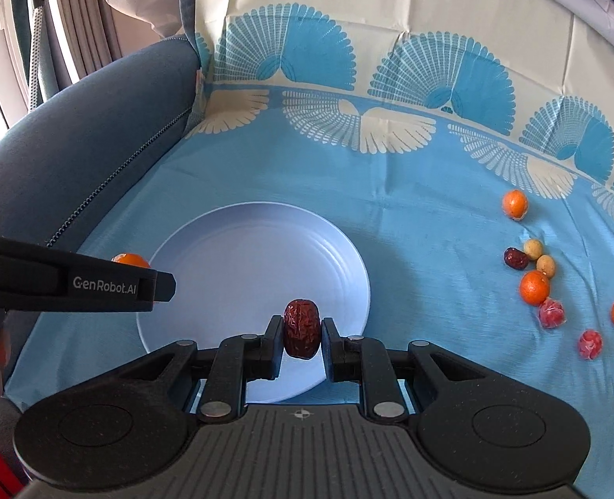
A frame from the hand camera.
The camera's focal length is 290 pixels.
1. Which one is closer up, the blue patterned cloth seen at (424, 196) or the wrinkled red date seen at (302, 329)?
The wrinkled red date
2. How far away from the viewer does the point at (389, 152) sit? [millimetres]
Roughly 397 mm
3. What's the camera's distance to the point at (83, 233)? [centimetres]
Roughly 29 cm
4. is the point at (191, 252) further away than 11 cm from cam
Yes
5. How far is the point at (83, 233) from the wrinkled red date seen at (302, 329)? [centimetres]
Roughly 33 cm
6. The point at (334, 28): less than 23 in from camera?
Yes
